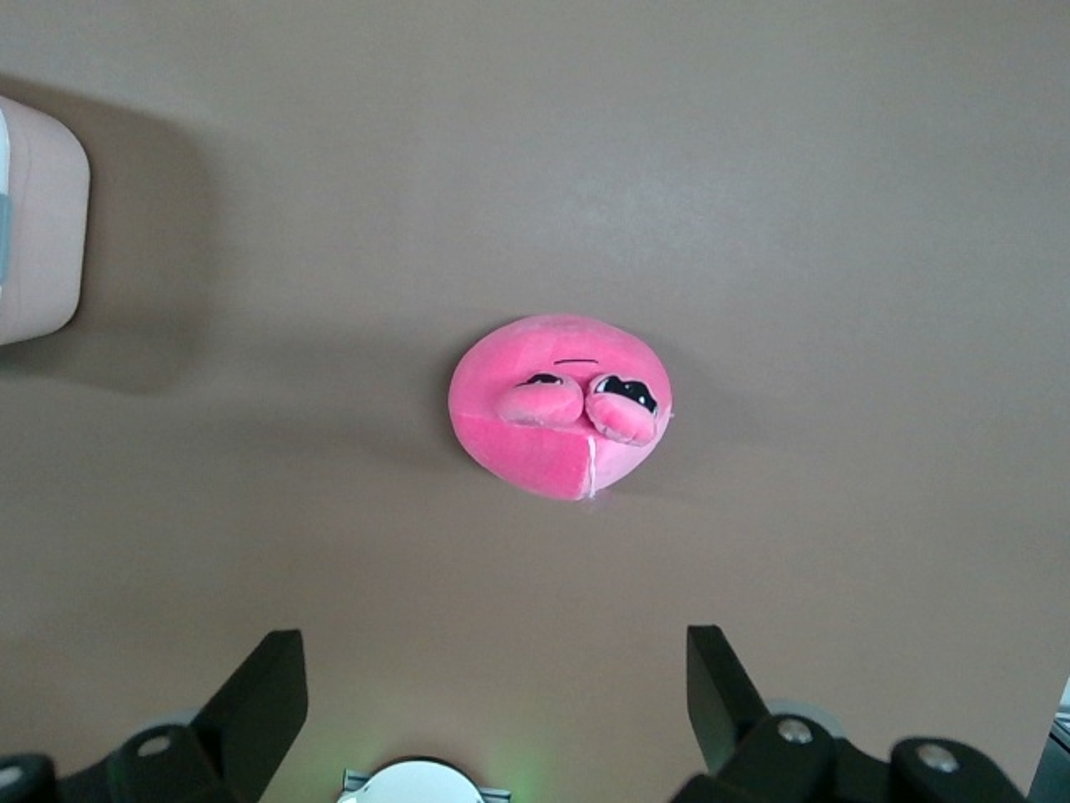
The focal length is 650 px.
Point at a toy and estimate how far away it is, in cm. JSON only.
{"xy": [562, 427], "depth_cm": 47.1}
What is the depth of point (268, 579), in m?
0.665
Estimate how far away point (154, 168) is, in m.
0.582
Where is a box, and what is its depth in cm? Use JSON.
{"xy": [39, 245], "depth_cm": 54.7}
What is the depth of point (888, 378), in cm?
63.0
